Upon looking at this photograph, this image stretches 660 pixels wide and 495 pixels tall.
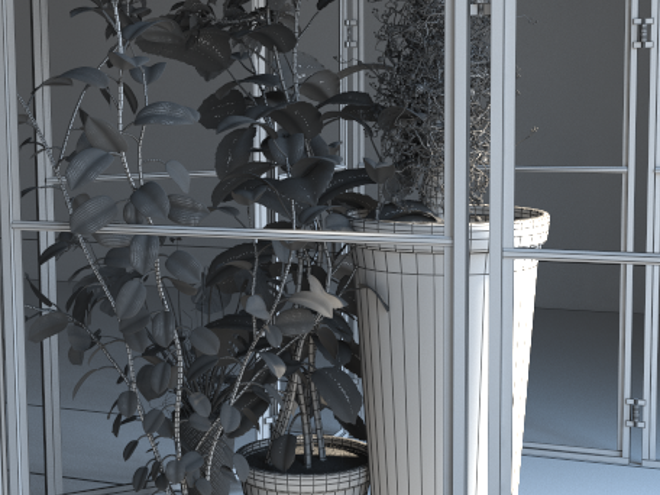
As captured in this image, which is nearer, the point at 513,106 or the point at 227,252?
the point at 513,106

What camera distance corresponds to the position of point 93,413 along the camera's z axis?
19.0 ft

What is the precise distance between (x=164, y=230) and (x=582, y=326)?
5400 millimetres

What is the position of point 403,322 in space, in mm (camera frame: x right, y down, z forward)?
(195, 200, 3452)

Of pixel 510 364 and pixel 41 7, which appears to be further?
pixel 41 7

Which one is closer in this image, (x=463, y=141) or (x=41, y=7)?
(x=463, y=141)

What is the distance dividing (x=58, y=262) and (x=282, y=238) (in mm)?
7383

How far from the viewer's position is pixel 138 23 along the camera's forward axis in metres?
2.81

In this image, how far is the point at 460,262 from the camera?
2.62 m

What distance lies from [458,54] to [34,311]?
6.36 metres

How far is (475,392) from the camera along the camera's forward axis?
3462 millimetres

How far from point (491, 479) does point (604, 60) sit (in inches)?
236

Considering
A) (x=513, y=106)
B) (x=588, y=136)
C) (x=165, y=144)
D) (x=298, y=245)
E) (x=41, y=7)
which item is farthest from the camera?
(x=165, y=144)

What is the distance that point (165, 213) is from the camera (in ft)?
9.17

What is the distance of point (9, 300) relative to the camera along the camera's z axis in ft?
9.92

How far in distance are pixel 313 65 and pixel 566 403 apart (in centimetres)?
244

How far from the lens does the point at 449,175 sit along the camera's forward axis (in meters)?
2.62

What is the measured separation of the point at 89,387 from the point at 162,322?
10.6 ft

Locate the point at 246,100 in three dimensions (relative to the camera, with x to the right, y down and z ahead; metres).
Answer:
(-0.28, -0.50, 4.36)

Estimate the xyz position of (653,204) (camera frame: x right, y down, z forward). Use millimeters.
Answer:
(1210, -160, 4845)

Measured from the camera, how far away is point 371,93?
8799 mm

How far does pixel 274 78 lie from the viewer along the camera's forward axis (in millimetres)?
3883

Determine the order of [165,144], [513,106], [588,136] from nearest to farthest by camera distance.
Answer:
1. [513,106]
2. [588,136]
3. [165,144]
